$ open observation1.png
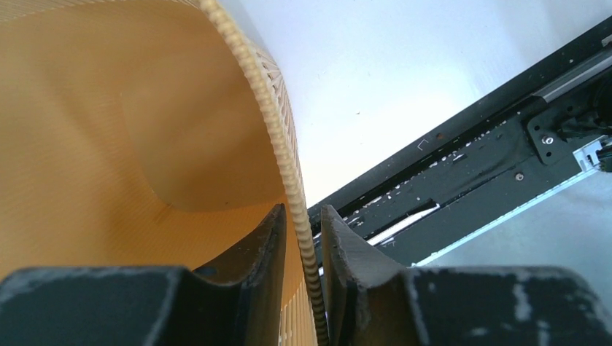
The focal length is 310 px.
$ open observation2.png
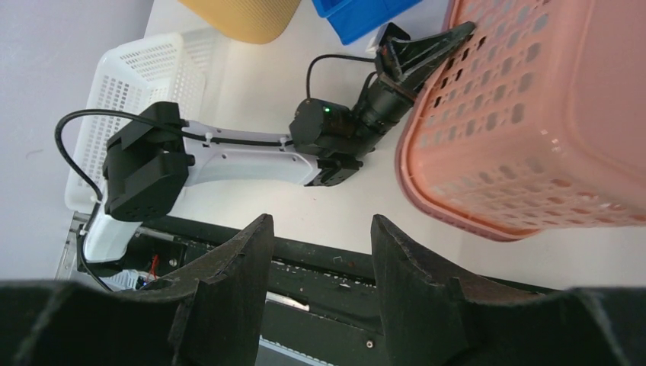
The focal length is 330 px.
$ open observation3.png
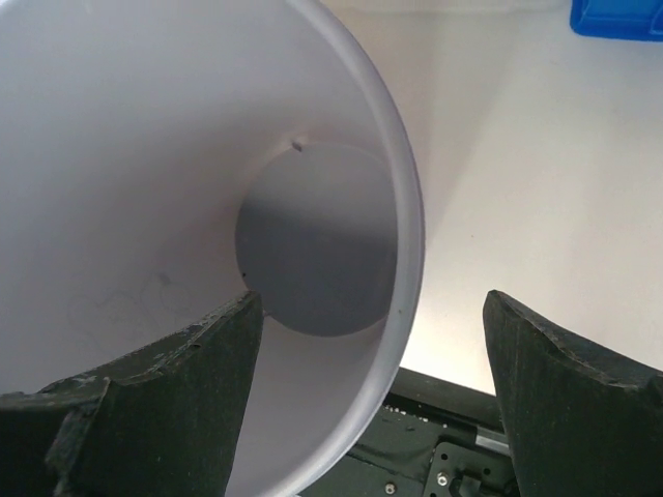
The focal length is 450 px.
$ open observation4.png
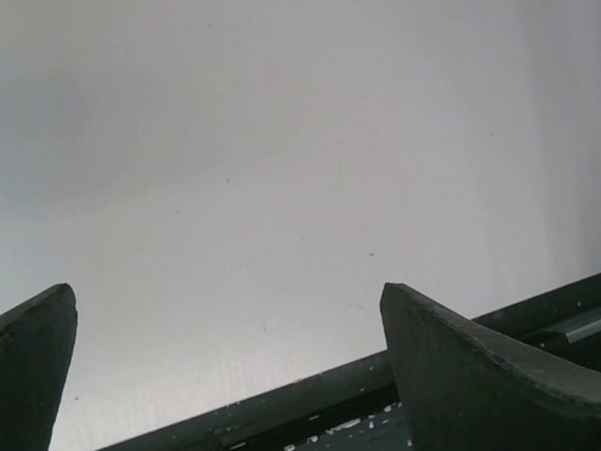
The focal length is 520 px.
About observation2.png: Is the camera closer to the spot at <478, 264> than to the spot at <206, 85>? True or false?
True.
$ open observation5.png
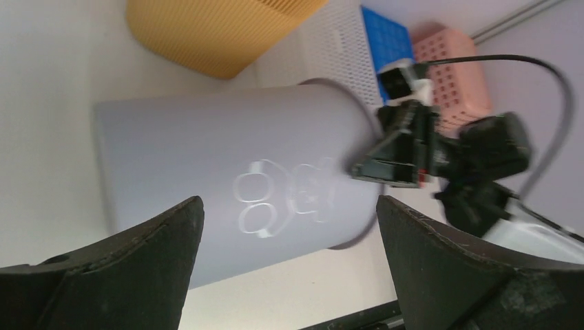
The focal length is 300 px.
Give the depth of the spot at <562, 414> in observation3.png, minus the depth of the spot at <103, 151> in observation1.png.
-245 mm.
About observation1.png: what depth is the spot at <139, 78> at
335 mm.
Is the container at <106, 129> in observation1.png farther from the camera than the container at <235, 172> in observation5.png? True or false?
True.
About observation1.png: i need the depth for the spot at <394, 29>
346 mm.
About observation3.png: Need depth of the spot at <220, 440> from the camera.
112 mm.
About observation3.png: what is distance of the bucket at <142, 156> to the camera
309 mm.
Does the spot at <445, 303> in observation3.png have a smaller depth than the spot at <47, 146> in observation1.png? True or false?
False.
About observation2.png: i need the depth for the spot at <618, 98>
208 mm.
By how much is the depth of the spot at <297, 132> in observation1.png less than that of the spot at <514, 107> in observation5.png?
393 mm.
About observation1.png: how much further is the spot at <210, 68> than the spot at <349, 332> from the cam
287 mm.
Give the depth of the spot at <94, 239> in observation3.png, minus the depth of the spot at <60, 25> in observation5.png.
-83 mm.
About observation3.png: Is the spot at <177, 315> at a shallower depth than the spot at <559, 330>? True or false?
False.
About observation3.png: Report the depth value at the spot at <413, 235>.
155 mm.
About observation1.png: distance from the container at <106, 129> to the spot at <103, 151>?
24 mm.
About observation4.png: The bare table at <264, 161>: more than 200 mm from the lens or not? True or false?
True.
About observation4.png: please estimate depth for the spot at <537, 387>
80 mm.
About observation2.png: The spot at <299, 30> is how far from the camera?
613 mm.
